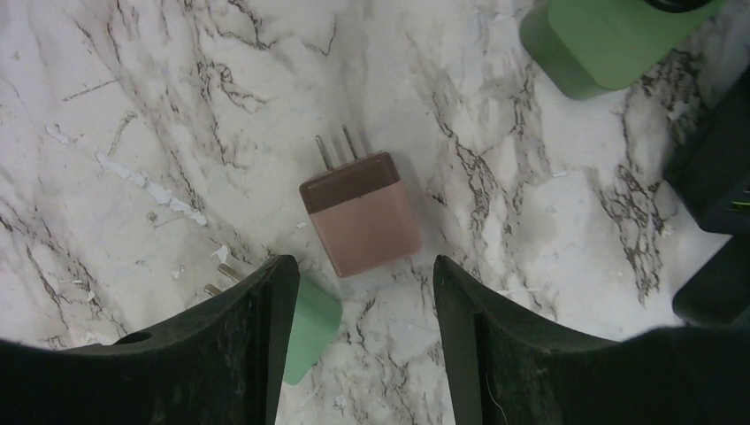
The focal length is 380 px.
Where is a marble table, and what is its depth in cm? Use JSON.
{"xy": [133, 106], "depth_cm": 17.9}
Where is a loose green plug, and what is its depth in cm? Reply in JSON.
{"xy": [309, 331], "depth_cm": 17.1}
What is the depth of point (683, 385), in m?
0.031
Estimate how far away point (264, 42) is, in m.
0.171
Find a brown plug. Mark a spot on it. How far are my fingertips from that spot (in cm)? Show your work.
Where the fingertips would meet: pixel (363, 263), depth ≈ 14.9 cm
Brown plug: pixel (362, 216), depth ≈ 15.7 cm
Ahead = object depth − fingertip depth = 15.7 − 14.9 = 0.8 cm
Right of the fingertips ≈ -0.1 cm
Down from the fingertips ≈ -1.8 cm
Total distance = √(ahead² + right² + down²) = √(0.8² + (-0.1)² + (-1.8)²) = 2.0 cm
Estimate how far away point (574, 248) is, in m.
0.185
